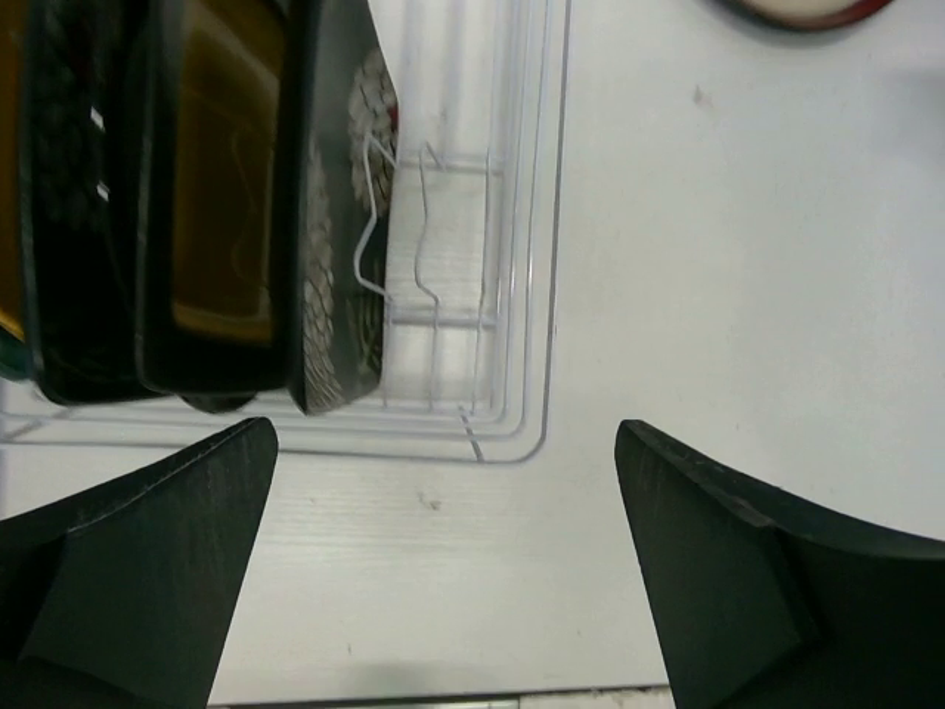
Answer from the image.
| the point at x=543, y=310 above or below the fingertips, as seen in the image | above |
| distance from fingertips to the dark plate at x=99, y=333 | 150 millimeters |
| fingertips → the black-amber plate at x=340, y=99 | 158 millimeters |
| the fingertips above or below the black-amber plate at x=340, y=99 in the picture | below |
